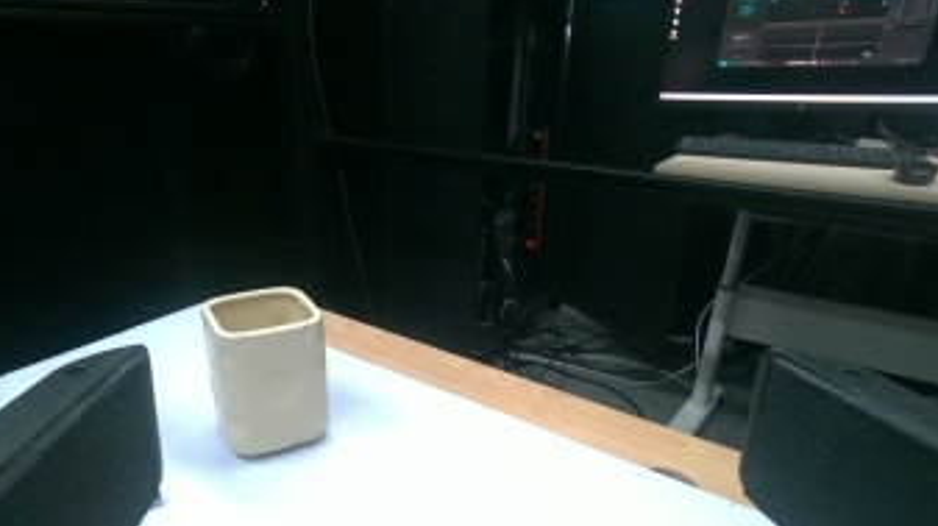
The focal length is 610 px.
The real-world width of the cup at pixel <265, 371> is close to 8.1 centimeters.
The camera sees the cup at pixel <265, 371> at a depth of 43.5 centimeters.
From where the picture was taken, the monitor at pixel <830, 40> is about 131.1 centimeters away.
Based on the photo, the length of the cup at pixel <265, 371> is estimated at 13.1 centimeters.
